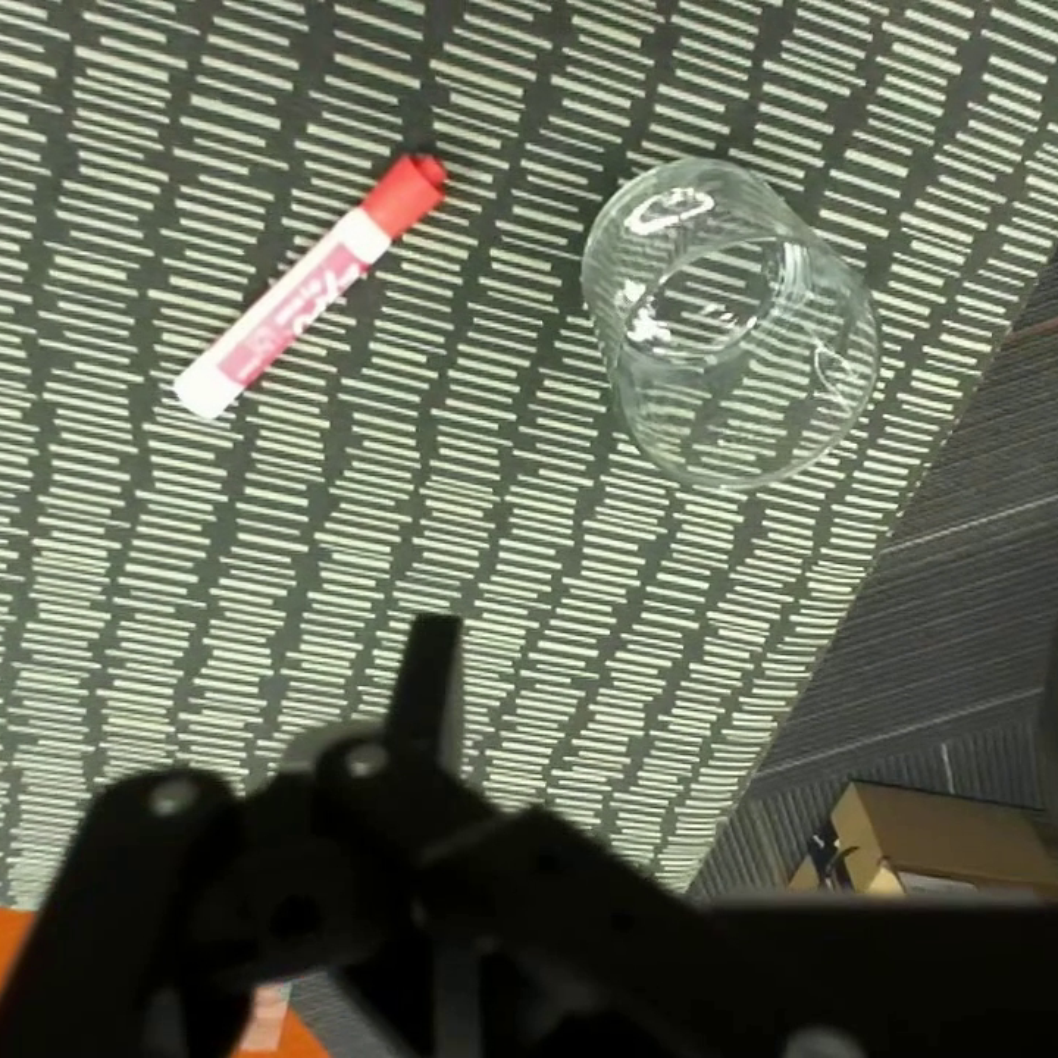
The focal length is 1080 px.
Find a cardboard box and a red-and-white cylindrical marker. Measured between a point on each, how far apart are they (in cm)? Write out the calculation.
Cardboard box: at (901, 839), depth ≈ 134.6 cm
Red-and-white cylindrical marker: at (404, 196), depth ≈ 34.9 cm
Difference across the image ≈ 69.3 cm
Depth difference = 134.6 − 34.9 = 99.7 cm
Total distance = √(difference across the image² + depth difference²) = √(69.3² + 99.7²) = 121.4 cm
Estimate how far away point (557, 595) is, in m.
0.461
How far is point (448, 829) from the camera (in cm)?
10.0
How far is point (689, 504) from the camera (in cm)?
44.4
